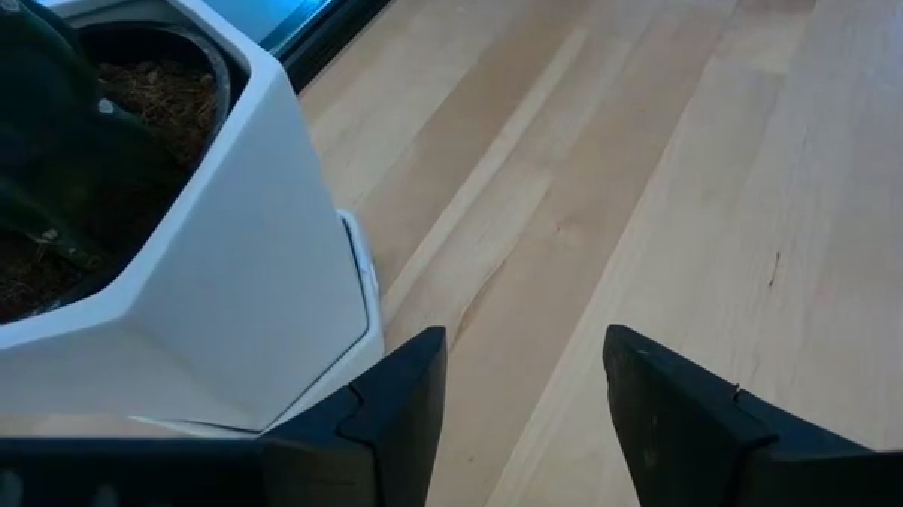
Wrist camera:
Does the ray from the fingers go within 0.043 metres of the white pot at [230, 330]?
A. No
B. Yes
A
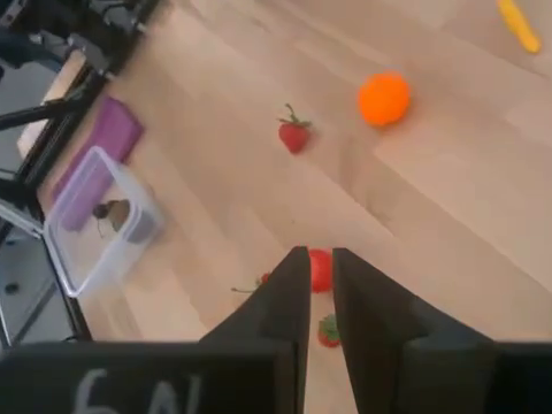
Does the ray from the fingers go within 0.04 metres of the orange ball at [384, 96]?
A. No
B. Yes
A
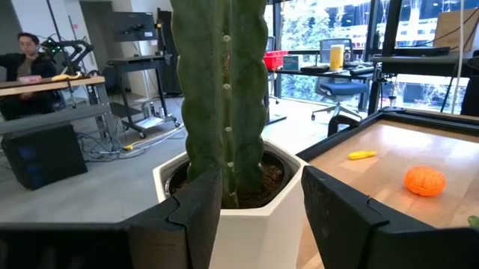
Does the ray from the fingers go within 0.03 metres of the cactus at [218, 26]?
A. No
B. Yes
A
